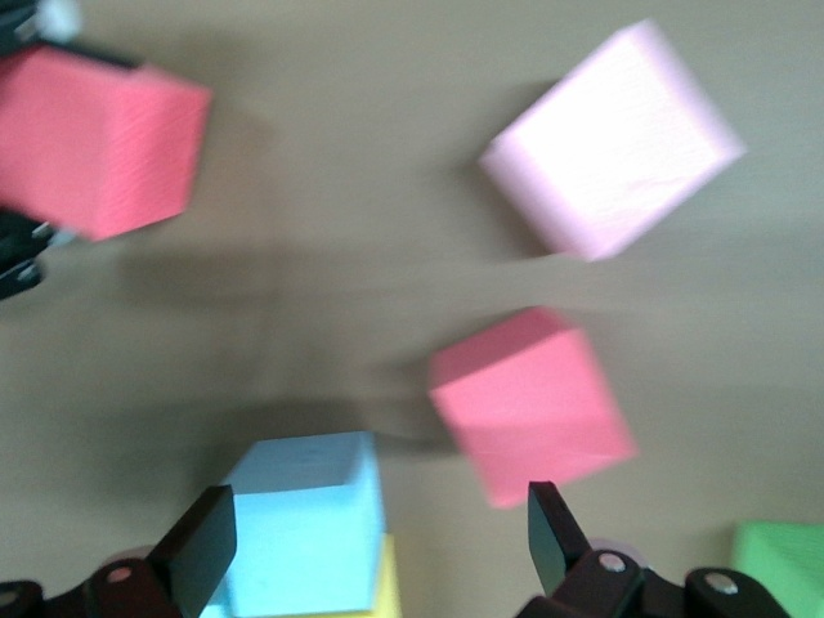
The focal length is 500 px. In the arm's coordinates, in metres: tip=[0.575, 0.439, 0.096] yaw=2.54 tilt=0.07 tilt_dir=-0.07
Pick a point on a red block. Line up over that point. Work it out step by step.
Red block: at (528, 407)
Going straight down, the gripper lands at: (404, 396)
Offset right in the image ~ 0.055 m
Offset up in the image ~ 0.015 m, after correcting for the viewing angle (in raw pixels, the point is below the landing spot)
Image right, in the arm's axes = (cos(yaw), sin(yaw)) = (cos(2.54), sin(2.54)) = (-0.824, 0.566)
Image up, in the arm's axes = (-sin(yaw), cos(yaw)) = (-0.566, -0.824)
Move = offset right * image right + offset up * image up = 0.055 * (-0.824, 0.566) + 0.015 * (-0.566, -0.824) = (-0.054, 0.019) m
Goal = tip + move = (0.575, 0.439) + (-0.054, 0.019) = (0.521, 0.458) m
Distance to move = sqrt((-0.054)**2 + 0.019**2) = 0.057 m
Lined up before the move (within 0.02 m)? 0.057 >= 0.02, so no
